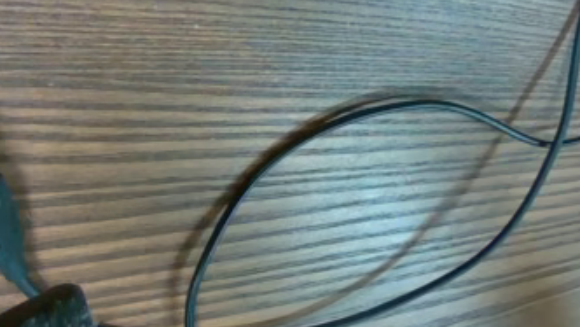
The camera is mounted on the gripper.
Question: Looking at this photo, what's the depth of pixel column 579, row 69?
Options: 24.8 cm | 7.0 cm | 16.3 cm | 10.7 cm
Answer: 24.8 cm

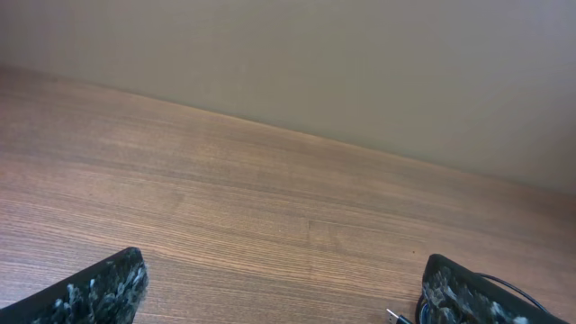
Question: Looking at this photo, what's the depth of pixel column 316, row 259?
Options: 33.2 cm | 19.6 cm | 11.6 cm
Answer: 33.2 cm

